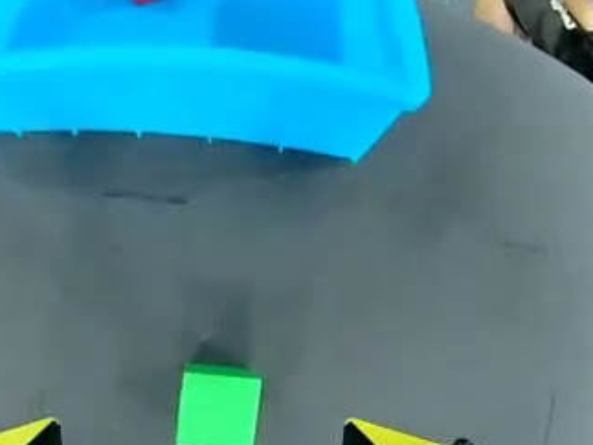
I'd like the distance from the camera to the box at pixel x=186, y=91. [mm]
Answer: 138 millimeters
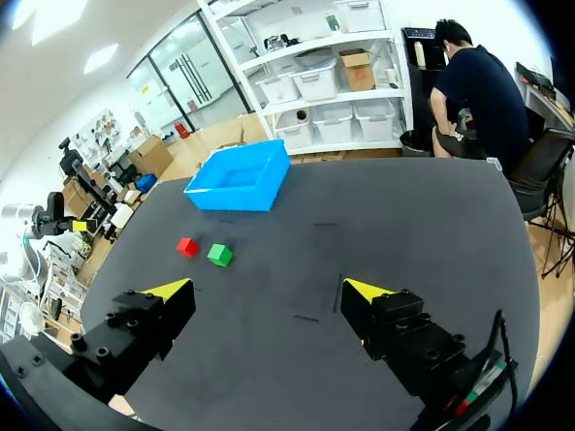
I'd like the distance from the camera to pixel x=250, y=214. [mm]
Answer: 428 millimeters
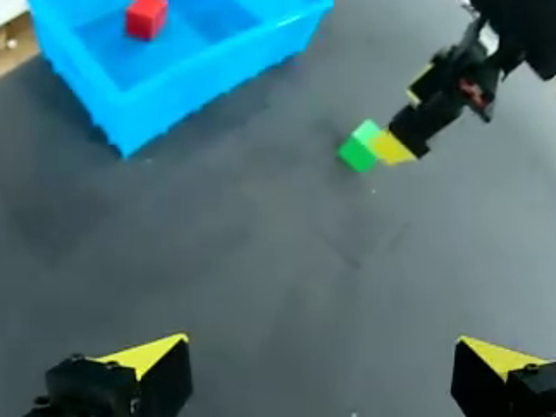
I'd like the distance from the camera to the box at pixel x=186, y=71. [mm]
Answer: 214 millimeters
